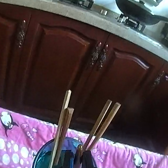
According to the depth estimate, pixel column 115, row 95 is 104.6 centimetres from the camera.
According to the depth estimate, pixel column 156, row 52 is 88.1 centimetres from the camera.
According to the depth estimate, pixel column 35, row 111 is 106.5 centimetres from the camera.
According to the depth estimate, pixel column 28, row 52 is 82.9 centimetres from the camera.
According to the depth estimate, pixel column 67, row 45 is 83.8 centimetres from the camera.
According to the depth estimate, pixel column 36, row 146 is 36.4 centimetres from the camera.
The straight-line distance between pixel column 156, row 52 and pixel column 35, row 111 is 84.6 centimetres.
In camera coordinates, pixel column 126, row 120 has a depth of 117.9 centimetres.
